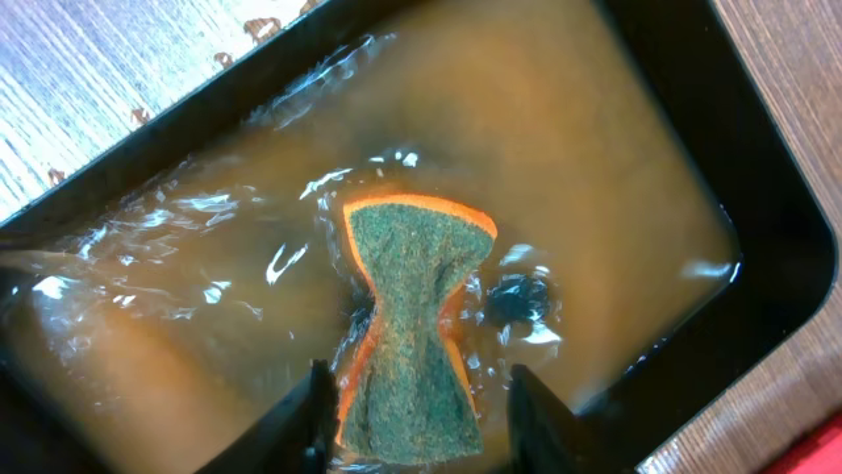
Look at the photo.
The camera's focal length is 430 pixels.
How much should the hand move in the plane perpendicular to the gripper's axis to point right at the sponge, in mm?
1 millimeter right, 10 millimeters up

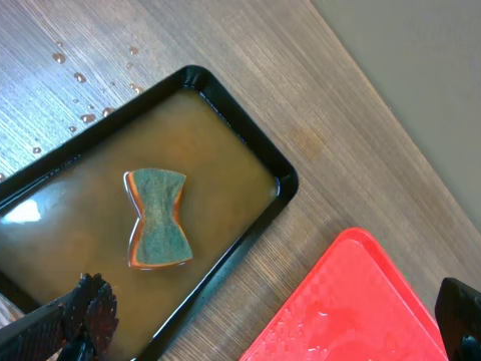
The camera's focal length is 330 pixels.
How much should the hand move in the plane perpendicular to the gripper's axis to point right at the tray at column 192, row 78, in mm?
94 millimeters left, 14 millimeters up

